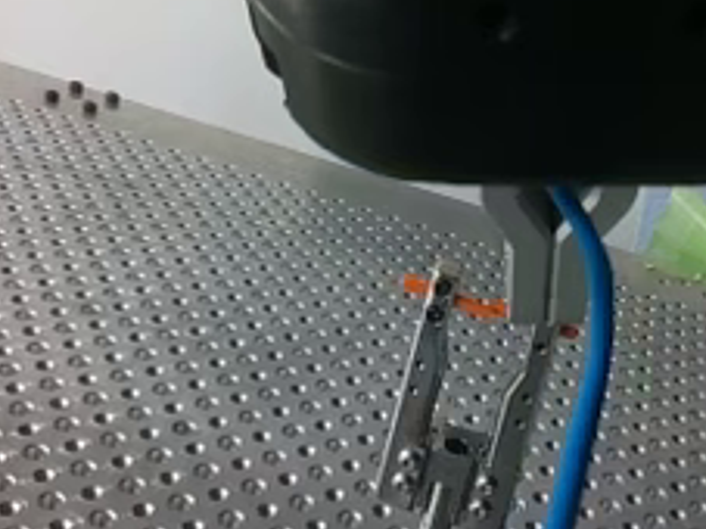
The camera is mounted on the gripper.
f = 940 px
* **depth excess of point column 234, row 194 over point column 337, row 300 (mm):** 100
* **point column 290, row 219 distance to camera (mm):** 609
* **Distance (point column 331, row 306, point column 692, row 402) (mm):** 202
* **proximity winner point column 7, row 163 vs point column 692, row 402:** point column 692, row 402
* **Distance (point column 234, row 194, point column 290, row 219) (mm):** 44
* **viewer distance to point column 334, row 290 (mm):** 536
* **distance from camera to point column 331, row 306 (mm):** 517
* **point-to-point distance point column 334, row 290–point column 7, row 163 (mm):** 224
